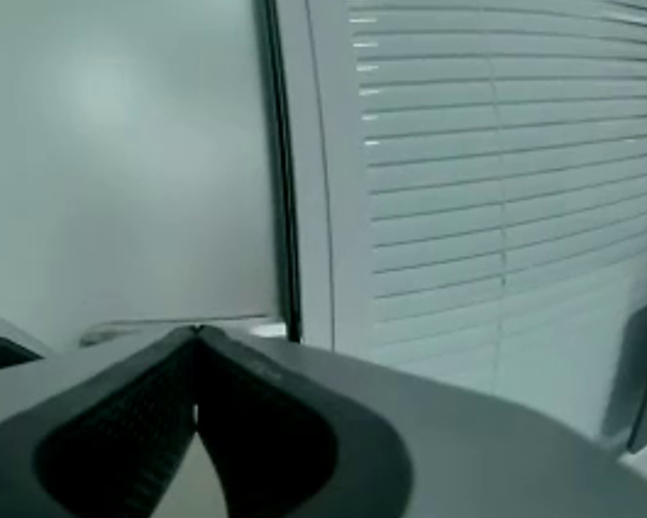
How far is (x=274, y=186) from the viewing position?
0.296 meters

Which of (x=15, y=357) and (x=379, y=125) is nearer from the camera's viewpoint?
(x=15, y=357)

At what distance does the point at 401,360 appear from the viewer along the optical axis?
35.6cm

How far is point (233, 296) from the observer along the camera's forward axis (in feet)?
1.022

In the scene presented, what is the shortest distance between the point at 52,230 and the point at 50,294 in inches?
2.29

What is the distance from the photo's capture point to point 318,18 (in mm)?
247

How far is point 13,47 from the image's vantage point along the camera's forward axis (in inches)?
7.84

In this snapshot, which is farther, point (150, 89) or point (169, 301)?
point (169, 301)

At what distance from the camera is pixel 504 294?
1.229 ft

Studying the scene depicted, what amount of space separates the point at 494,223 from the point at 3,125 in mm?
448

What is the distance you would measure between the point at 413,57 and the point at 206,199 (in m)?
0.212

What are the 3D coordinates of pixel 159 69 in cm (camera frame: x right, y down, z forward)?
(-12.5, -14.7, 24.4)

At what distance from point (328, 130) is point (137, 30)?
0.177 meters

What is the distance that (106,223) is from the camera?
0.266 m

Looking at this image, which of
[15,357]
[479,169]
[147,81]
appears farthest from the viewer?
[479,169]

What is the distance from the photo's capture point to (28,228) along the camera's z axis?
24.8 cm

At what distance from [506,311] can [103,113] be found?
0.414 m

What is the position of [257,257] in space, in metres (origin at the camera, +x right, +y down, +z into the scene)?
(-0.053, 0.000, 0.308)

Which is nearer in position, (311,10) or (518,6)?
(311,10)

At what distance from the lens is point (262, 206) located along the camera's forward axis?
29.8 centimetres

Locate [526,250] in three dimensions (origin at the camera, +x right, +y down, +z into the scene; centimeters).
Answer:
(19.8, 0.0, 37.1)

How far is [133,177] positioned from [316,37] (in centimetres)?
18.4

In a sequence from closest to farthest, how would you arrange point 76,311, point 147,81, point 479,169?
point 147,81 → point 76,311 → point 479,169
